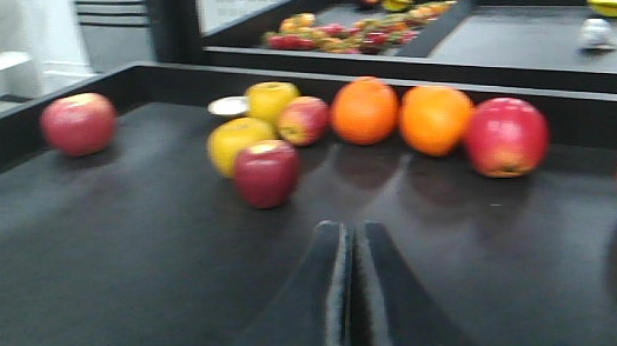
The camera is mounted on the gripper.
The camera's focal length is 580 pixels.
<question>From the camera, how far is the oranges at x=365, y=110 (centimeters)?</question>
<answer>79.6 centimeters</answer>
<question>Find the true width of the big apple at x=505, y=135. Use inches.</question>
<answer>3.9 inches</answer>
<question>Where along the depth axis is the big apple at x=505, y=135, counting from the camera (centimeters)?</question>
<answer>67.5 centimeters</answer>
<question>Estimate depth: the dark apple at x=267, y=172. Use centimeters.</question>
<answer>65.8 centimeters</answer>
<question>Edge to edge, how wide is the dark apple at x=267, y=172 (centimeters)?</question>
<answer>7.6 centimeters</answer>
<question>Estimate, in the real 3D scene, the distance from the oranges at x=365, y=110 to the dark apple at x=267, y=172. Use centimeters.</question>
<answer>19.4 centimeters</answer>
